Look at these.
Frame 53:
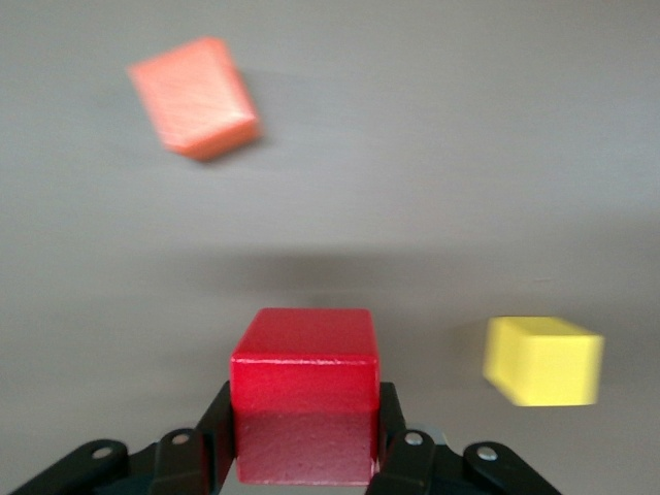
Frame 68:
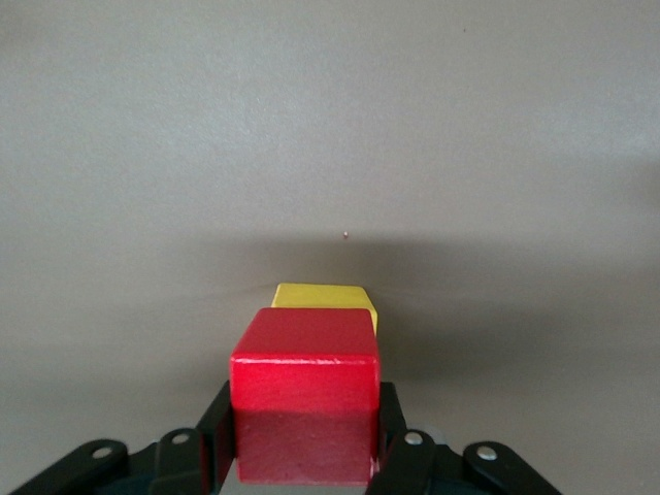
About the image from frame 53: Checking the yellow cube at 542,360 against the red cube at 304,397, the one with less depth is the red cube.
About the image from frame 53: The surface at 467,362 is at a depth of 310 millimetres.
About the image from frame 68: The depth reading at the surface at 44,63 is 204 millimetres.
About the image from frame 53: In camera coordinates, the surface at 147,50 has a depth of 259 millimetres.
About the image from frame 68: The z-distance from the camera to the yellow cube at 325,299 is 209 millimetres.
